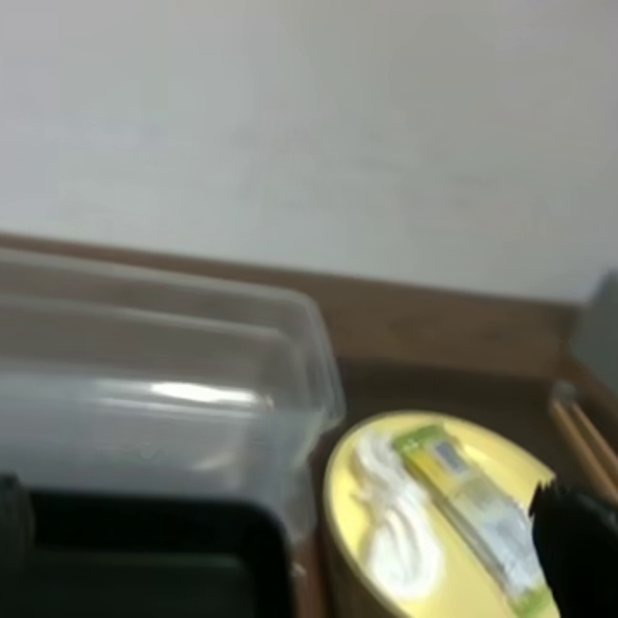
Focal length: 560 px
The lateral correction needed for the pale-yellow plate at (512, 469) is to the right.
The forward offset of the pale-yellow plate from the gripper's fingertips along the gripper's pointing direction is 248 millimeters.
